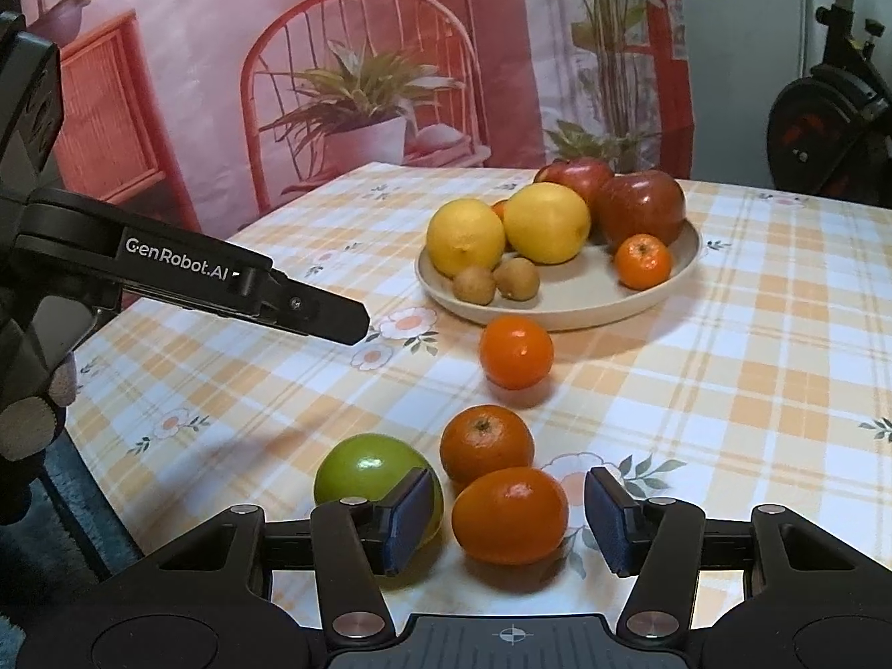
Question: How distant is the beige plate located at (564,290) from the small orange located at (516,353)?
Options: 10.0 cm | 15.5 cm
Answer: 10.0 cm

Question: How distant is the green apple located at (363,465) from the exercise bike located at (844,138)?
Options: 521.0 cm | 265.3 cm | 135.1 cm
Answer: 135.1 cm

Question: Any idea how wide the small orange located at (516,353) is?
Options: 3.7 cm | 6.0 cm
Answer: 3.7 cm

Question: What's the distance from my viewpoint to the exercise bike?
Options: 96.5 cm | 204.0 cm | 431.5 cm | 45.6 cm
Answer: 96.5 cm

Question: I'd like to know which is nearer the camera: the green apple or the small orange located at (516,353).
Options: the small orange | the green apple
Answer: the green apple

